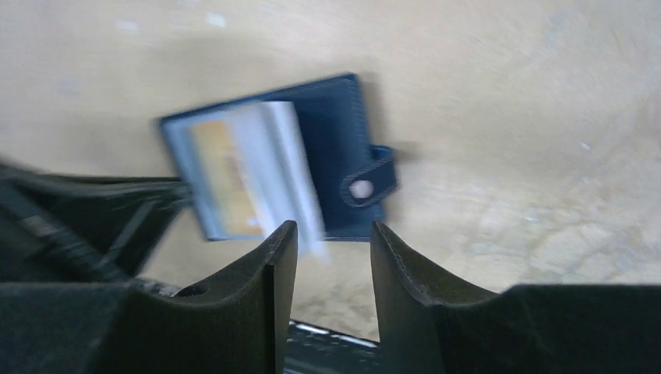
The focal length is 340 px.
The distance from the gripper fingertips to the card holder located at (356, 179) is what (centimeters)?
3cm
